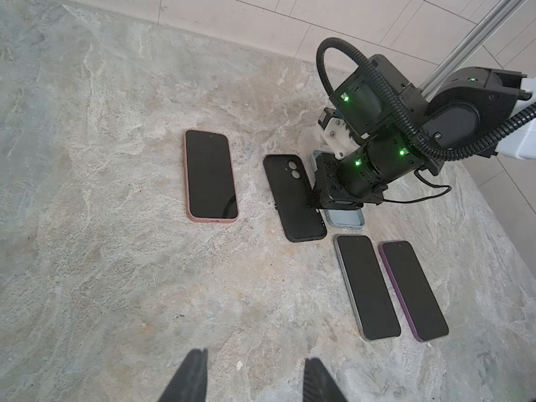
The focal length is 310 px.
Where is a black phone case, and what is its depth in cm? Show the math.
Location: (303, 226)
Edge pixels: (278, 154), (308, 240)
Apparent size = sqrt((308 - 278)^2 + (240 - 154)^2) = 91 px
Actual size: about 15.1 cm
Depth = focal length * actual size / apparent size = 310 * 15.1 / 91 = 51.4 cm
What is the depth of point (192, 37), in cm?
62.8
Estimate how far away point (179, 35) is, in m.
0.615
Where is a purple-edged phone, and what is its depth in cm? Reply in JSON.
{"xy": [414, 291], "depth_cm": 49.5}
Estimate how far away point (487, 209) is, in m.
0.725
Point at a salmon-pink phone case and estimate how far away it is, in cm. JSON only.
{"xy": [196, 219], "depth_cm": 41.8}
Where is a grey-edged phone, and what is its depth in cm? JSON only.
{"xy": [358, 263], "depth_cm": 48.2}
